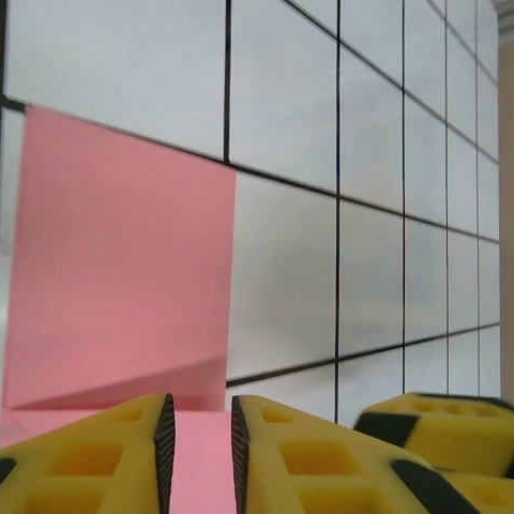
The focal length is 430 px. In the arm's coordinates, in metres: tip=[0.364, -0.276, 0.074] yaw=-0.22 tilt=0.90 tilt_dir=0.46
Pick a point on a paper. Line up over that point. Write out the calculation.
Paper: at (124, 278)
Going straight down, the gripper lands at: (66, 369)
Gap right in the image ≈ 0.022 m
Gap up in the image ≈ 0.031 m
Image right, in the arm's axes = (cos(yaw), sin(yaw)) = (cos(-0.22), sin(-0.22)) = (0.976, -0.218)
Image up, in the arm's axes = (-sin(yaw), cos(yaw)) = (0.218, 0.976)
Move = gap right · image right + gap up · image up = 0.022 · (0.976, -0.218) + 0.031 · (0.218, 0.976) = (0.028, 0.025) m
New position = tip + move = (0.364, -0.276) + (0.028, 0.025) = (0.392, -0.251) m
Distance to move = √(0.028² + 0.025²) = 0.038 m
Lined up already (within 0.02 m)? 0.038 ≥ 0.02, so no
